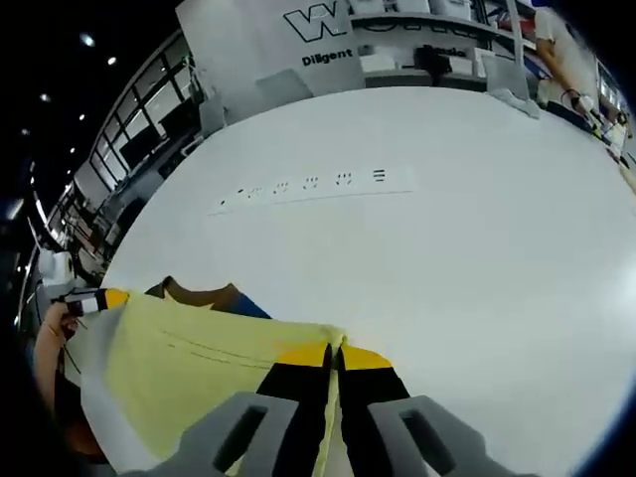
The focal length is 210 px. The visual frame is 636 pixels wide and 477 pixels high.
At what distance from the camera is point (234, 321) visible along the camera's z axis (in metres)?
0.145

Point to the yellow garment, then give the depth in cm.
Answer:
(189, 363), 13.1 cm

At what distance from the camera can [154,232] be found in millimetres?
328

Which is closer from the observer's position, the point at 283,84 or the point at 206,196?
the point at 206,196

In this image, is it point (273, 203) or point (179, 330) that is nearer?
point (179, 330)

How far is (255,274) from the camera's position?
18.8 centimetres

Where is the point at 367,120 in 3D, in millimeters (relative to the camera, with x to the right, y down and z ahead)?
(74, -255, 355)

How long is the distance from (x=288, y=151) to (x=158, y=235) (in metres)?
0.303

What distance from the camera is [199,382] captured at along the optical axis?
0.118m

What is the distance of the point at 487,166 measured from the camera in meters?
0.204

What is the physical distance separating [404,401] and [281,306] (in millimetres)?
125

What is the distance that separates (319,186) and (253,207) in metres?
0.090

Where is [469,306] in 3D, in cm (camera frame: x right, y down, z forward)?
(10.1, 4.1, 12.3)

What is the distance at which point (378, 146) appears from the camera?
27.9cm

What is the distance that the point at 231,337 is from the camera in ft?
0.453

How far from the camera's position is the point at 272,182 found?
0.283 metres

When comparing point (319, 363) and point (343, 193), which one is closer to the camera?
point (319, 363)

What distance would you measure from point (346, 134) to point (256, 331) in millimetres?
335

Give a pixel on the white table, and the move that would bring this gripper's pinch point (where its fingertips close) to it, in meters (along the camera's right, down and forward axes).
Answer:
(447, 248), offset (0.087, -0.056, 0.028)
